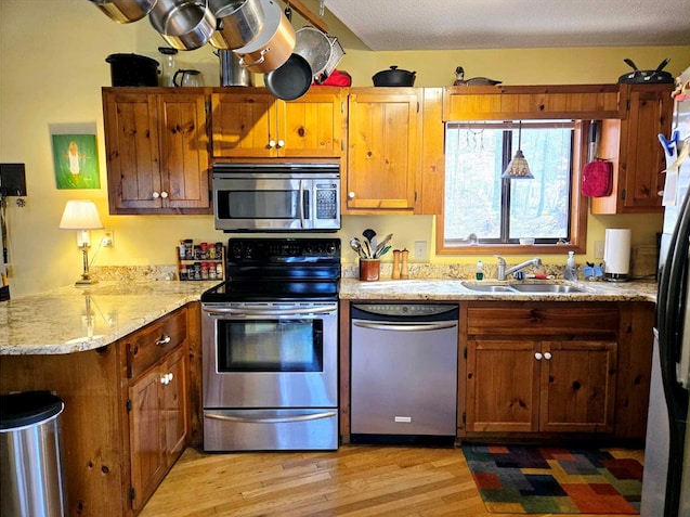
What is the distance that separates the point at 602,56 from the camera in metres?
3.01

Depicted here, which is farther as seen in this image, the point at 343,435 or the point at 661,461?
the point at 343,435

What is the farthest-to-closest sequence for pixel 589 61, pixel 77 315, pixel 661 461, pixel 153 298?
1. pixel 589 61
2. pixel 153 298
3. pixel 77 315
4. pixel 661 461

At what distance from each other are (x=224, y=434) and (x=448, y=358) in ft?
4.40

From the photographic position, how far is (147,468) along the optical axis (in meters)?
2.08

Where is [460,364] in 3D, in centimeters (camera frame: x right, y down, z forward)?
(66, 61, 256)

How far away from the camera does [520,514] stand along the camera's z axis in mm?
2030

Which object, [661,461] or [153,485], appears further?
[153,485]

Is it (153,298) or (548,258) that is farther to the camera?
(548,258)

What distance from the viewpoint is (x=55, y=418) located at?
1.65 meters

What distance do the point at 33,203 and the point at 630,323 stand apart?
12.9 ft

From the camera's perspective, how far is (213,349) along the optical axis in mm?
2506

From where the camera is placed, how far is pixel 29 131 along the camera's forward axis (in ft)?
10.2

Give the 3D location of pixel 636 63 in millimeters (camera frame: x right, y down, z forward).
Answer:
(1958, -1311, 3011)

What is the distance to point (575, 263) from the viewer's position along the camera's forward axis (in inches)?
121

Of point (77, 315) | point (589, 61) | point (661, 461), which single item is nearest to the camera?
point (661, 461)

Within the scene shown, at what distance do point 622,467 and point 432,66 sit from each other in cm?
266

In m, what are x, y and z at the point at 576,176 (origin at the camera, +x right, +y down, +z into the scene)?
(1.61, -0.57, 3.10)

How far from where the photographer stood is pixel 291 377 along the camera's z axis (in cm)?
253

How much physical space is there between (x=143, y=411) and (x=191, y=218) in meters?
1.48

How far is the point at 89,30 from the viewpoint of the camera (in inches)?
120

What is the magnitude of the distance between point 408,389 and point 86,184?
101 inches

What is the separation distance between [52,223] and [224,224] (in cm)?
138
